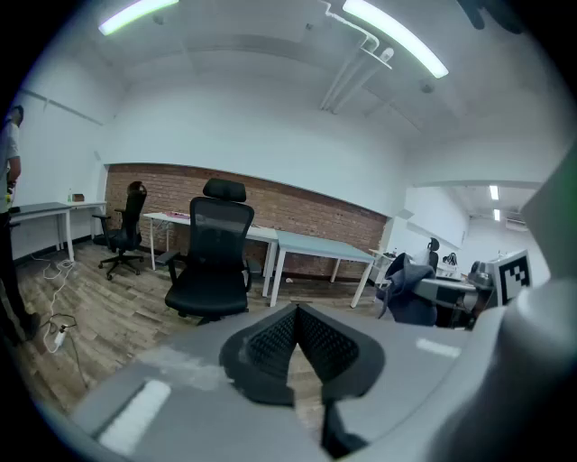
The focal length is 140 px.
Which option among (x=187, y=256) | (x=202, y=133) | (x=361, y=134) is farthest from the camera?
(x=361, y=134)

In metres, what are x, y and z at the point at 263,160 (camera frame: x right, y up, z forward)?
(-0.389, 1.021, 1.605)

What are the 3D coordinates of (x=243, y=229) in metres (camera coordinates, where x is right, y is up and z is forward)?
(-0.403, 0.070, 1.061)

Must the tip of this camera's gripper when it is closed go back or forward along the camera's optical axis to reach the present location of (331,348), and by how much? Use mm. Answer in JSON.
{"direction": "back", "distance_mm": 43}

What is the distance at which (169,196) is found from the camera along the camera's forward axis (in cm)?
153.8

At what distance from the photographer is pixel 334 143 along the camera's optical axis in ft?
5.633

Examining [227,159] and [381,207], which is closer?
[227,159]

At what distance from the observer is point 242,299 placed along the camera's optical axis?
0.786 meters

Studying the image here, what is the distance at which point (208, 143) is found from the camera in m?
1.402

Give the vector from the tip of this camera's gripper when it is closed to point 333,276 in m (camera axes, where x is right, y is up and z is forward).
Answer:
(0.668, -0.602, 2.116)

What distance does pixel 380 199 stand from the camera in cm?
203.8

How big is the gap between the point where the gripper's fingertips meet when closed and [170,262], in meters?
0.977

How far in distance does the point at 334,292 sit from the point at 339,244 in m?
0.749

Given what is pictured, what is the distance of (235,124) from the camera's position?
4.622 ft

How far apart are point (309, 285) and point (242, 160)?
2.021 meters

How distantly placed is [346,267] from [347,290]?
1.320ft

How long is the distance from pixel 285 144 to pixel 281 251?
56.05 inches

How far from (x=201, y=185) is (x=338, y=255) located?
1991mm

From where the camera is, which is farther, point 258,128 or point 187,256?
point 258,128

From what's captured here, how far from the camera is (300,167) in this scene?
5.620 feet

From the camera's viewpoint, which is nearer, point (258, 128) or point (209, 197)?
point (209, 197)

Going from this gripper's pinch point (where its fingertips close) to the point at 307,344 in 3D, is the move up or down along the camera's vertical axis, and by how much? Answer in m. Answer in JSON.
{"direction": "down", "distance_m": 0.027}

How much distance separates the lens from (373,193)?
1.989 meters

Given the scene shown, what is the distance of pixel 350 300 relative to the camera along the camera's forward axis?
180.7cm

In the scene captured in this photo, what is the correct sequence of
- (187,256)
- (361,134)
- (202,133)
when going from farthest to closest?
(361,134) > (202,133) > (187,256)

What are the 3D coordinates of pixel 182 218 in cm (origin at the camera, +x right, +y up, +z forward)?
(-124.2, 21.9, 126.4)

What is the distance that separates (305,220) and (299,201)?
0.292 m
